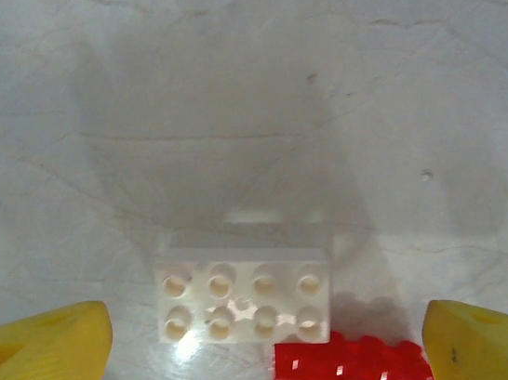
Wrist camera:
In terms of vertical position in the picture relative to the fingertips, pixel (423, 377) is further down.
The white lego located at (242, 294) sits 13.2 centimeters from the camera.
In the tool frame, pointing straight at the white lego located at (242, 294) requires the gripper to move down.
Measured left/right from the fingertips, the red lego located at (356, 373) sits 3.3 centimeters to the right.
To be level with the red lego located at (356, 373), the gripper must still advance 2.0 centimeters.
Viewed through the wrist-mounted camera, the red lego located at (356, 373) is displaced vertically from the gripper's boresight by 4.7 centimeters down.
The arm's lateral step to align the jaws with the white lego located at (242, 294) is 0.8 centimeters to the left.
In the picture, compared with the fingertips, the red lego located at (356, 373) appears lower.
